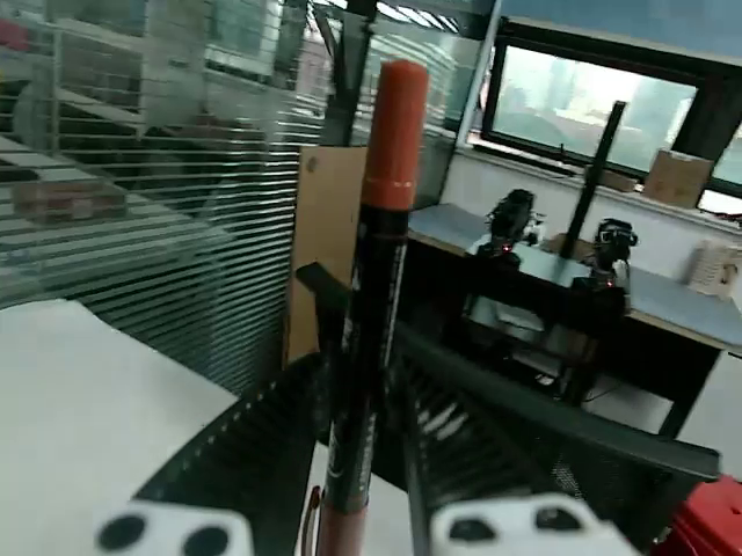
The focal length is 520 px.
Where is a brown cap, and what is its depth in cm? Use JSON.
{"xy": [390, 180], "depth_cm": 11.6}
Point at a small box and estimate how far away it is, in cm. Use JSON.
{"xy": [676, 180], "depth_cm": 170.7}
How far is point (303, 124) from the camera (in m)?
1.155
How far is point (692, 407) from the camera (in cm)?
162.5
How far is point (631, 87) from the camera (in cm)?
179.1
